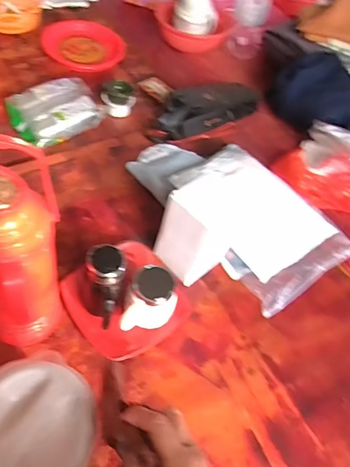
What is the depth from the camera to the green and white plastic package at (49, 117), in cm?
108.1
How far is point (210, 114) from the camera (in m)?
1.051
